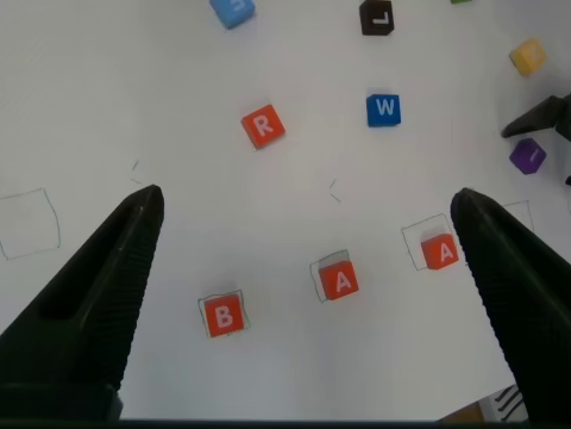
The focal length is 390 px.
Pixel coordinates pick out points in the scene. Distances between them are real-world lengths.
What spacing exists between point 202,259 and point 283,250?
76 mm

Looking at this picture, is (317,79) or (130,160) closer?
(130,160)

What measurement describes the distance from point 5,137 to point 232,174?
18.6 centimetres

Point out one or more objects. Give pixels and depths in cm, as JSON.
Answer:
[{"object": "yellow block", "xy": [528, 56], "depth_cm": 44.2}]

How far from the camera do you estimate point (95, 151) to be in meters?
0.319

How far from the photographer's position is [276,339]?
1.179ft

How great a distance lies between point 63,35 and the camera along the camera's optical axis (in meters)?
0.314

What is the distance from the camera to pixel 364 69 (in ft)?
1.301

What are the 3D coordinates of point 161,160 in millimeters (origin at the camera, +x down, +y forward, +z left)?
(-48, 335, 110)

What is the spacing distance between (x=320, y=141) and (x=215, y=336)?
0.209 m

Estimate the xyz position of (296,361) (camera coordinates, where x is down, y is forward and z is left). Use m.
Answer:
(0.139, 0.364, -0.011)

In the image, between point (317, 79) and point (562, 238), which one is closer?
point (317, 79)

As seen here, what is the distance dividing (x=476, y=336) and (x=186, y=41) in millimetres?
427

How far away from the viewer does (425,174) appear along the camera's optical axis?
0.414 metres

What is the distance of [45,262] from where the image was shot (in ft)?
1.001

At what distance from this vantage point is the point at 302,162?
373 millimetres

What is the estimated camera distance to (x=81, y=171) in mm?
315

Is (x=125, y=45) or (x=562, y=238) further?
(x=562, y=238)
